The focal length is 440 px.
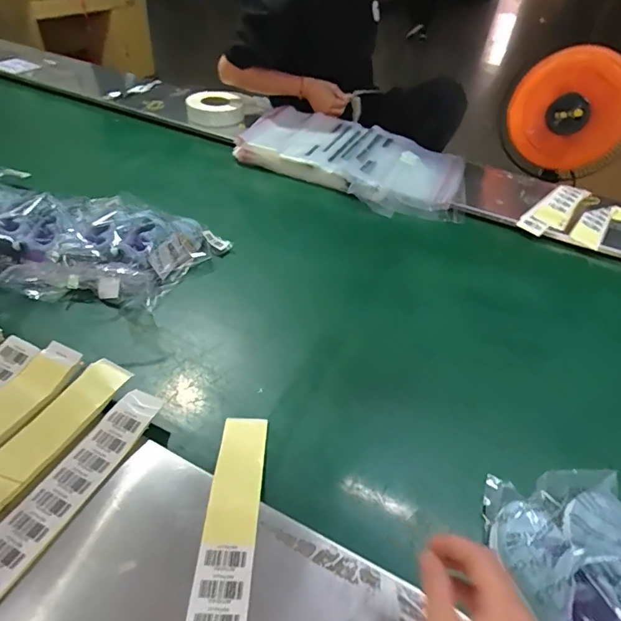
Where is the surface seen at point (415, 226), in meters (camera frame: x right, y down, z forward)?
(0.223, -0.179, 0.933)

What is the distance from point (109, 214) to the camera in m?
0.732

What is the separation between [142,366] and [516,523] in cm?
48.4

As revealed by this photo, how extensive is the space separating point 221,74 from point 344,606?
116.7 cm

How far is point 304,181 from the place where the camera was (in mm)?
1034

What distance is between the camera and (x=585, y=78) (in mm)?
1008

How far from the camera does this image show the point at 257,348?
64.4 cm

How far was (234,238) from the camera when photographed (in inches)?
34.13

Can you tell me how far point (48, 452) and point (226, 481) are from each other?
0.625 ft

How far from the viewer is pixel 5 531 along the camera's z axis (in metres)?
0.405

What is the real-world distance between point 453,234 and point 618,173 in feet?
6.015

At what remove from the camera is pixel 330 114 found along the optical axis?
3.999 ft

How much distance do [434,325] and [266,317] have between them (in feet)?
0.909

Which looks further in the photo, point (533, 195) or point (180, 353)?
point (533, 195)

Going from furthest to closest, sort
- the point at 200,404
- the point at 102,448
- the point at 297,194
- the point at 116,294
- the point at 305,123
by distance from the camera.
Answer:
the point at 305,123 → the point at 297,194 → the point at 116,294 → the point at 200,404 → the point at 102,448

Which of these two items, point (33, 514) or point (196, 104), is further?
point (196, 104)

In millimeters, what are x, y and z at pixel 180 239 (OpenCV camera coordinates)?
(-222, -121, 754)

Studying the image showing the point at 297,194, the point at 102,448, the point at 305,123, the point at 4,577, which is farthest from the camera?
the point at 305,123

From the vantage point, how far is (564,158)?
1.100m

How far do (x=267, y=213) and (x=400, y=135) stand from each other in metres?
0.462

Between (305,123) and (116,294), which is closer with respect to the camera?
(116,294)

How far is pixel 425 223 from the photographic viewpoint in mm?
952

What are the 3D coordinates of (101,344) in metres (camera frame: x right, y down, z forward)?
(-0.307, 0.050, 0.648)
